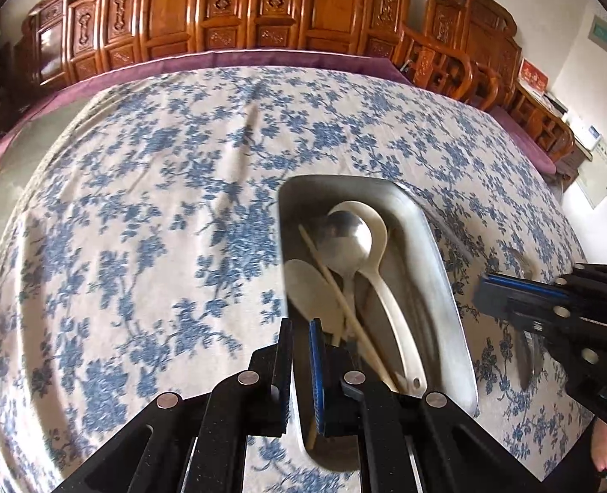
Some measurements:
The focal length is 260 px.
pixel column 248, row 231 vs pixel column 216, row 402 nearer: Pixel column 216, row 402.
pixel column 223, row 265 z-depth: 21.5 cm.
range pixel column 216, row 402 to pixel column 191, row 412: 1.1 cm.
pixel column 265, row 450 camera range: 14.2 cm.
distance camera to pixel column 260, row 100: 37.6 cm.
